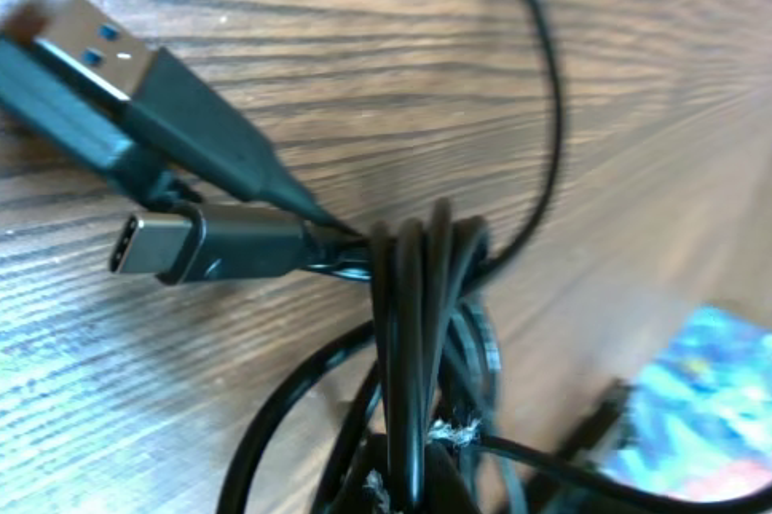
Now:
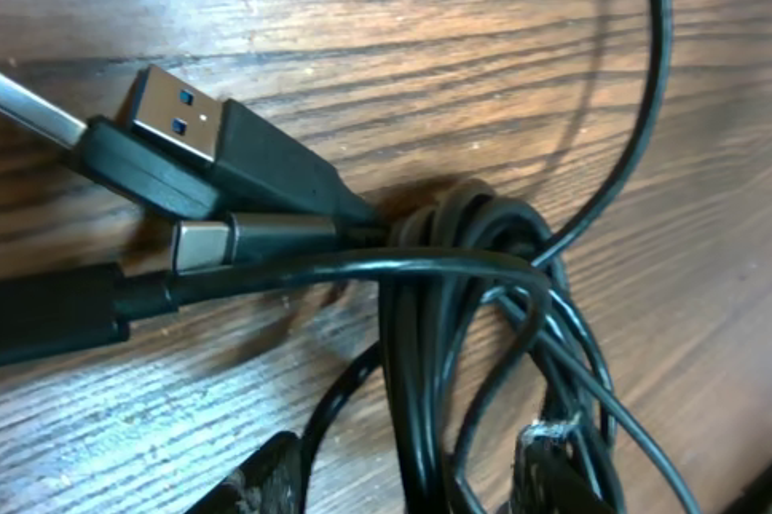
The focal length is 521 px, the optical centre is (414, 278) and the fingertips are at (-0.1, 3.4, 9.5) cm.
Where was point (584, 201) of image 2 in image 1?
[454, 178]
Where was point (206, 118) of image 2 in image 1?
[128, 58]
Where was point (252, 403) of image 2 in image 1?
[140, 340]
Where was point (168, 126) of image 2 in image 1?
[79, 56]
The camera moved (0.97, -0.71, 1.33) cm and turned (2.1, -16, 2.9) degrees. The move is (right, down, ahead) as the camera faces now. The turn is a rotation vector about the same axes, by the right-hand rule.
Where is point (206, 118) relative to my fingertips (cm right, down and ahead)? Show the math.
Match in image 1: (128, 58)
Lens distortion: small
Corrected for the turn = (128, 58) rotated by (-2.1, 16, -2.9) degrees = (290, 111)
Disparity in x = 290 − 206 = 84 px
Pixels from centre = 290 − 414 = -124 px
Depth = (focal length × move right − pixels from centre × move ahead) / disparity = (521 × 0.97 − (-124) × 1.33) / 84 = (505.37 − (-164.92)) / 84 = 670.29 / 84 = 8.0 cm
Right of the camera = (x − centre x) × depth / focal length = (206 − 414) × 8.0 / 521 = -3.2 cm
Down from the camera = (y − centre y) × depth / focal length = (118 − 278) × 8.0 / 521 = -2.5 cm
Offset = (right, down, depth) − fingertips = (-3.2, -2.5, 8.0) − (-0.1, 3.4, 9.5) = (-3.1, -5.9, -1.5) cm
Between the fingers? no
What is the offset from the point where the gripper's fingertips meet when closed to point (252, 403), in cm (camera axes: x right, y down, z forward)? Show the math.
Match in image 1: (140, 340)
Lens distortion: small
Corrected for the turn = (140, 340) rotated by (-2.1, 16, -2.9) degrees = (308, 362)
Disparity in x = 308 − 252 = 56 px
Pixels from centre = 308 − 414 = -106 px
Depth = (focal length × move right − pixels from centre × move ahead) / disparity = (521 × 0.97 − (-106) × 1.33) / 56 = (505.37 − (-140.98)) / 56 = 646.35 / 56 = 11.5 cm
Right of the camera = (x − centre x) × depth / focal length = (252 − 414) × 11.5 / 521 = -3.6 cm
Down from the camera = (y − centre y) × depth / focal length = (403 − 278) × 11.5 / 521 = 2.8 cm
Offset = (right, down, depth) − fingertips = (-3.6, 2.8, 11.5) − (-0.1, 3.4, 9.5) = (-3.5, -0.6, 2.0) cm
Between the fingers? no
